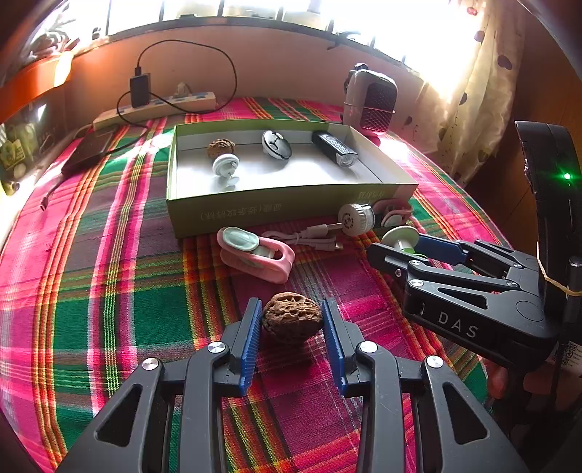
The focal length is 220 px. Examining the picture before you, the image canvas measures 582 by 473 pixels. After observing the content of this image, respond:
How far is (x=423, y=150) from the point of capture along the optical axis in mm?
652

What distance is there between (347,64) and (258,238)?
607 millimetres

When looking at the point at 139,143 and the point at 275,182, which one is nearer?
the point at 275,182

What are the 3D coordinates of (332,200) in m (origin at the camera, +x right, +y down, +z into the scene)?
(0.034, -0.038, 0.178)

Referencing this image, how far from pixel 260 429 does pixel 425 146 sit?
0.874 meters

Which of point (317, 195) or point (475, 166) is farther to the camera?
point (475, 166)

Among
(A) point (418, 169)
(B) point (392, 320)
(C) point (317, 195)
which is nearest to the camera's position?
(B) point (392, 320)

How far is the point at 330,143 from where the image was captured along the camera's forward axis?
0.833 ft

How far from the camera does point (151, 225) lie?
15.2 cm

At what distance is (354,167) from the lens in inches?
10.59

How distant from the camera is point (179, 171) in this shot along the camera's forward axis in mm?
198

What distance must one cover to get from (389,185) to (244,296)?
0.160 metres

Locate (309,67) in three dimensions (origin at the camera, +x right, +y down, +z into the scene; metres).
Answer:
(0.046, -0.459, 0.435)

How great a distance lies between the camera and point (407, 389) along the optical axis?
62 mm

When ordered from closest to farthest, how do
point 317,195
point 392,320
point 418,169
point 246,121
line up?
point 392,320
point 317,195
point 246,121
point 418,169

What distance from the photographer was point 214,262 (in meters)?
0.143

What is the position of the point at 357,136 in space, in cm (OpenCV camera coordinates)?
(9.3, -15.5, 27.8)

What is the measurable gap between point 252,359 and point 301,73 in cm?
61.0

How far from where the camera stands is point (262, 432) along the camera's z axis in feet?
0.273

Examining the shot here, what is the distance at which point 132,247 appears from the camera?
13.6 cm

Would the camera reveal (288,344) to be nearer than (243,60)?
Yes

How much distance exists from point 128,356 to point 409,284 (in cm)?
15.4

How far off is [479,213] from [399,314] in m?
0.324
